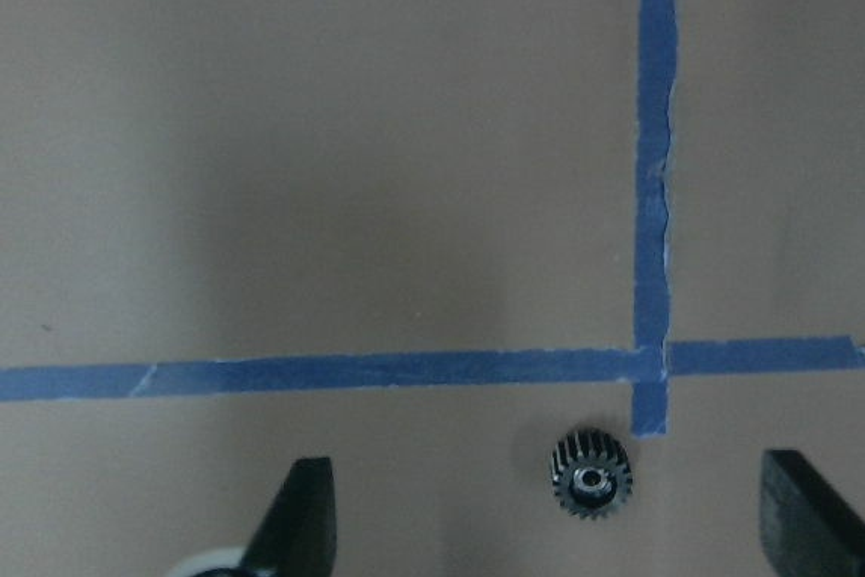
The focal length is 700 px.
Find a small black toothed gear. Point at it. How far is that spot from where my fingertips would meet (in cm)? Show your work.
Where the fingertips would meet: pixel (541, 469), depth ~ 16.0 cm
Small black toothed gear: pixel (592, 476), depth ~ 19.0 cm
Forward = object depth - fingertip depth = 19.0 - 16.0 = 3.0 cm
Right of the fingertips ~ 1.6 cm
Down from the fingertips ~ 1.3 cm
Total distance = sqrt(forward**2 + right**2 + down**2) = sqrt(3.0**2 + 1.6**2 + 1.3**2) = 3.6 cm
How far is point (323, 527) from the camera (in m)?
0.137
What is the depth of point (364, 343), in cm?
18.7
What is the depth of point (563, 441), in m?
0.191
